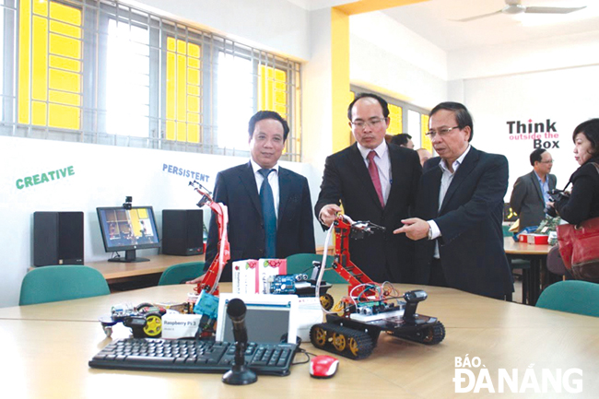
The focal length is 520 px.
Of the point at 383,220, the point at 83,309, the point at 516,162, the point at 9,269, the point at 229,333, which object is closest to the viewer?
the point at 229,333

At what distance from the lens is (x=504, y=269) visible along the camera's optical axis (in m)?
2.45

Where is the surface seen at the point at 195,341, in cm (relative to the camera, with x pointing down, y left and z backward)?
(41, 30, -150)

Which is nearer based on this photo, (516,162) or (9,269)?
(9,269)

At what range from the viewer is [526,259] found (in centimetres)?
509

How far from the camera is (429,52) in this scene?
961 centimetres

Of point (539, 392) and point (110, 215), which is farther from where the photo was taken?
point (110, 215)

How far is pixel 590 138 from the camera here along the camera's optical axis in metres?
3.06

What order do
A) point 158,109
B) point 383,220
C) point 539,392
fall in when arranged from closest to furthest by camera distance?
point 539,392 < point 383,220 < point 158,109

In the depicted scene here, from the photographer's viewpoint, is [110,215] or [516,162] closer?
[110,215]

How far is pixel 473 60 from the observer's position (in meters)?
10.1

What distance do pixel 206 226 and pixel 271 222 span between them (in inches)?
82.0

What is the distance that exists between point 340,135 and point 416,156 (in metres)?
3.39

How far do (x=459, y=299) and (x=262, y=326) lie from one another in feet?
3.56

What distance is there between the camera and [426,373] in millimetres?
1345

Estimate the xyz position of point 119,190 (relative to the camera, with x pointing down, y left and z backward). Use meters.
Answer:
(-0.07, 1.45, -4.15)

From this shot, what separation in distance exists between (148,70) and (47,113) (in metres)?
1.08

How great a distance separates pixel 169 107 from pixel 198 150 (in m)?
0.52

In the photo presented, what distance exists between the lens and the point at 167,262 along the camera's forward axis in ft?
12.9

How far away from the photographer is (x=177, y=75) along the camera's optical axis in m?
4.95

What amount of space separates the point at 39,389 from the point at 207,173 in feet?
12.7

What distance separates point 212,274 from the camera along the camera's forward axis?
1903 mm

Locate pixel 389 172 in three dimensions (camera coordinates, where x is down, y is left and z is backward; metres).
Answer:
(-0.14, -0.49, -2.79)
